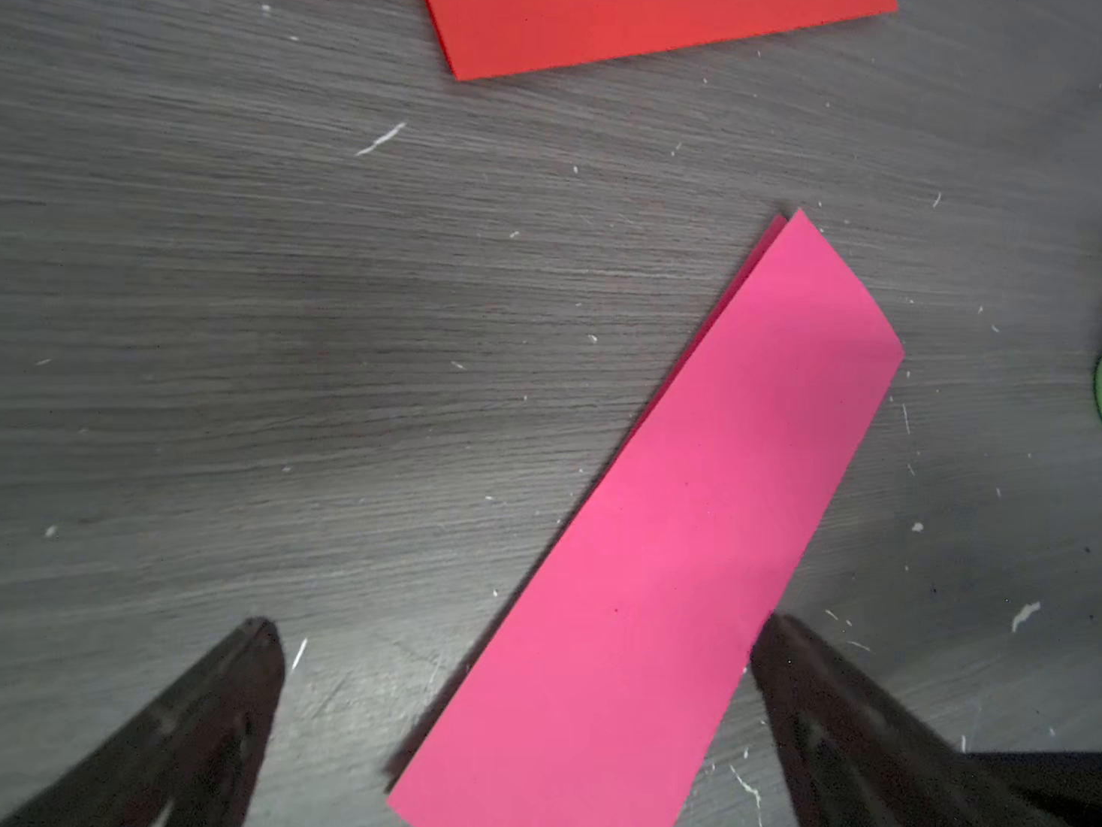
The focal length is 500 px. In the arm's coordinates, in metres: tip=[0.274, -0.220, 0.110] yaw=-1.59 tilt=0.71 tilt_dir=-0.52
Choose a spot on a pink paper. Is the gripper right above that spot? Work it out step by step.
Pink paper: pixel (575, 729)
Where the gripper would land: (410, 550)
Offset right in the image ~ 0.065 m
Offset up in the image ~ -0.069 m
Image right, in the arm's axes = (cos(yaw), sin(yaw)) = (cos(-1.59), sin(-1.59)) = (-0.019, -1.000)
Image up, in the arm's axes = (-sin(yaw), cos(yaw)) = (1.000, -0.019)
Move = offset right * image right + offset up * image up = 0.065 * (-0.019, -1.000) + (-0.069) * (1.000, -0.019) = (-0.070, -0.064) m
New position = tip + move = (0.274, -0.220) + (-0.070, -0.064) = (0.204, -0.284) m
Length of the move = sqrt((-0.070)**2 + (-0.064)**2) = 0.095 m
Lined up (within 0.02 m)? 0.095 >= 0.02, so no
